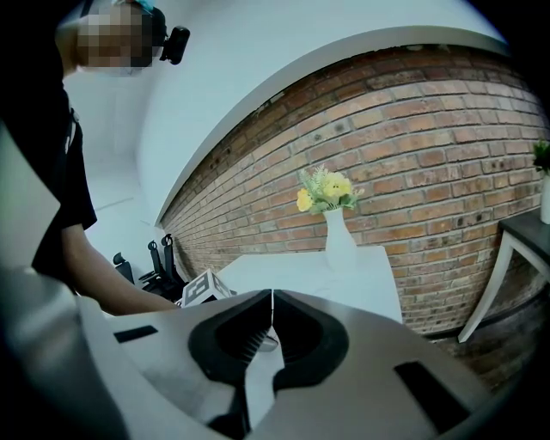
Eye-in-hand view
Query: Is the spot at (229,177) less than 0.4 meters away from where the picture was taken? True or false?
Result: false
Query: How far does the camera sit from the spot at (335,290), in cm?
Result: approximately 31.0 centimeters
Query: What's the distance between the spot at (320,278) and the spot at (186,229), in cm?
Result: approximately 145.8 centimeters
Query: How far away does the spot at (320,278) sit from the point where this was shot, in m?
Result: approximately 0.381 meters
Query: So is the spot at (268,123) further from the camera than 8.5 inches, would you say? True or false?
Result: true
